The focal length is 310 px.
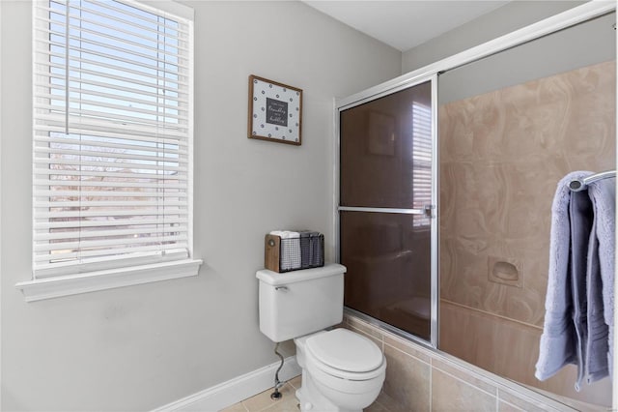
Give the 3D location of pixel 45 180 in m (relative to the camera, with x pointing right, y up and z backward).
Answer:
(-1.12, 0.11, -1.31)

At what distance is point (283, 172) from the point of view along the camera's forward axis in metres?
2.00

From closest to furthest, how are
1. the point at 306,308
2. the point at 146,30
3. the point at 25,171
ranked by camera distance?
the point at 25,171 → the point at 146,30 → the point at 306,308

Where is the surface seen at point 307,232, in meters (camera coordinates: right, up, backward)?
(-0.01, -0.17, -1.94)

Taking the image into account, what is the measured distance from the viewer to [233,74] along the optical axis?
5.88ft

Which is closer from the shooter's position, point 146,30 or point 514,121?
point 146,30

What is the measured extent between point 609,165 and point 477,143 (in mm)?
741

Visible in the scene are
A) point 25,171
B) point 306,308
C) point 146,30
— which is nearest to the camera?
point 25,171

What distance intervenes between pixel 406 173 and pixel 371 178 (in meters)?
0.28

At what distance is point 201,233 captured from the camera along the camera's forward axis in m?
1.69

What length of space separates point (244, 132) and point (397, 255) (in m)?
1.21

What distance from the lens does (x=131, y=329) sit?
4.91 ft

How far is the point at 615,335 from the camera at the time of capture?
469 millimetres

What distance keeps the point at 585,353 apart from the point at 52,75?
2049 mm

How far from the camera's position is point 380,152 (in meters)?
1.98

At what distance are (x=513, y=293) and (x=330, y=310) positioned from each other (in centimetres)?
123

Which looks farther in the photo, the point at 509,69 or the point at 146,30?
the point at 509,69

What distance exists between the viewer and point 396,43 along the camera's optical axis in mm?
2625

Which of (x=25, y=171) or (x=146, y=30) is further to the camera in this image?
(x=146, y=30)

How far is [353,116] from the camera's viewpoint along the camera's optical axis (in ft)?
7.10

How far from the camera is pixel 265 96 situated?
1896mm

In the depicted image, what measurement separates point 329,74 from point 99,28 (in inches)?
55.0

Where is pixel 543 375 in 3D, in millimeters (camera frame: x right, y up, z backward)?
(567, -411, -741)
